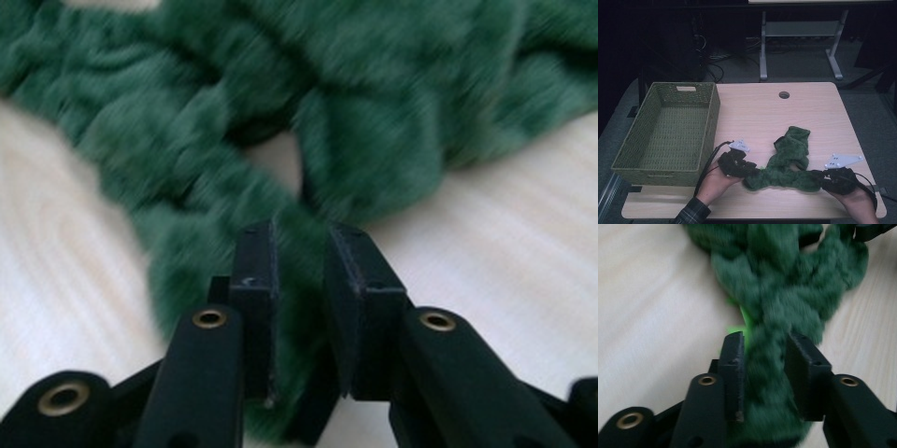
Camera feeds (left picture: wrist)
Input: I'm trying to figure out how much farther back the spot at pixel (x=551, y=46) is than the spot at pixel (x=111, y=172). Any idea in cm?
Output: 3.9
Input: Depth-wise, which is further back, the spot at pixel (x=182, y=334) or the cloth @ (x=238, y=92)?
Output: cloth @ (x=238, y=92)
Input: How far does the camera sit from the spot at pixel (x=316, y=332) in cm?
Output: 9.7
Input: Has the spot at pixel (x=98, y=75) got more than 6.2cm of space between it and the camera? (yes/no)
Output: yes
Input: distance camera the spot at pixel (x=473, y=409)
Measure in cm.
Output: 5.1
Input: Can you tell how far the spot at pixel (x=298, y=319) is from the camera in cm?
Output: 9.8
